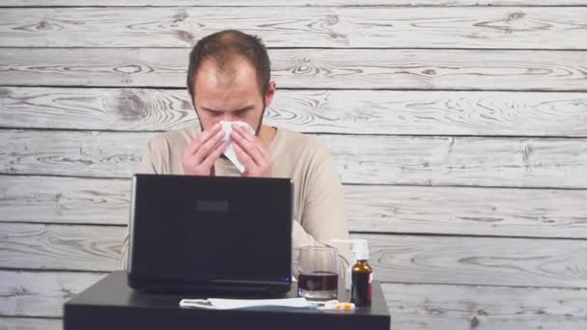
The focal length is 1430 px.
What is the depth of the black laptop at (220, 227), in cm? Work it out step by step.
Edges: (129, 235), (292, 235)
Physical span ~ 32.5 cm
Span in the image = 292 - 129 = 163 px
Depth = focal length * physical span / span in the image = 1430 * 32.5 / 163 = 285.1 cm
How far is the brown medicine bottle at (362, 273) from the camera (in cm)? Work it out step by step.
Edges: (362, 239), (361, 307)
Physical span ~ 13.6 cm
Span in the image = sqrt((362 - 361)**2 + (307 - 239)**2) = 68 px
Depth = focal length * physical span / span in the image = 1430 * 13.6 / 68 = 286.0 cm
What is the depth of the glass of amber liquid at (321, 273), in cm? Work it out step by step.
Edges: (318, 245), (318, 300)
Physical span ~ 11.2 cm
Span in the image = 300 - 245 = 55 px
Depth = focal length * physical span / span in the image = 1430 * 11.2 / 55 = 291.2 cm
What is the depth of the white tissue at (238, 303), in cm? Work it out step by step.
Edges: (179, 303), (311, 304)
Physical span ~ 25.7 cm
Span in the image = sqrt((311 - 179)**2 + (304 - 303)**2) = 132 px
Depth = focal length * physical span / span in the image = 1430 * 25.7 / 132 = 278.4 cm
